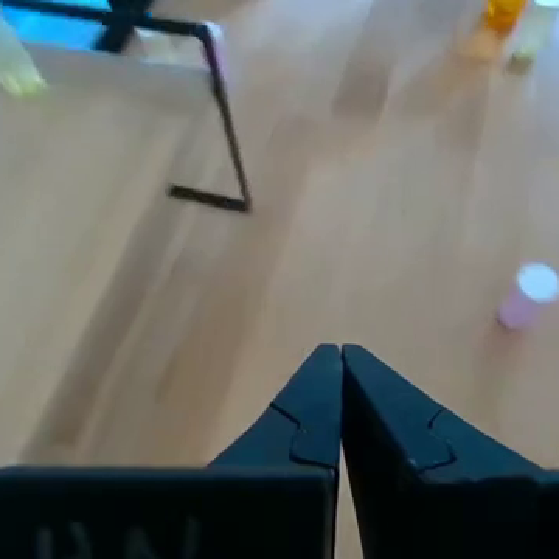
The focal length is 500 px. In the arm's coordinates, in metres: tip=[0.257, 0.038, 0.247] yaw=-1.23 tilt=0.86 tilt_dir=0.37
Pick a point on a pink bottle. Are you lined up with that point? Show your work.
Pink bottle: pixel (534, 294)
Spot straight below the gripper: (323, 500)
Offset right in the picture ≈ 0.139 m
Offset up in the picture ≈ 0.115 m
Picture right, in the arm's axes = (cos(yaw), sin(yaw)) = (cos(-1.23), sin(-1.23)) = (0.334, -0.942)
Picture up, in the arm's axes = (-sin(yaw), cos(yaw)) = (0.942, 0.334)
Move = offset right × picture right + offset up × picture up = 0.139 × (0.334, -0.942) + 0.115 × (0.942, 0.334) = (0.155, -0.093) m
Target = tip + move = (0.257, 0.038) + (0.155, -0.093) = (0.412, -0.055) m
Distance to move = √(0.155² + (-0.093)²) = 0.181 m
Lined up (within 0.02 m)? 0.181 ≥ 0.02, so no
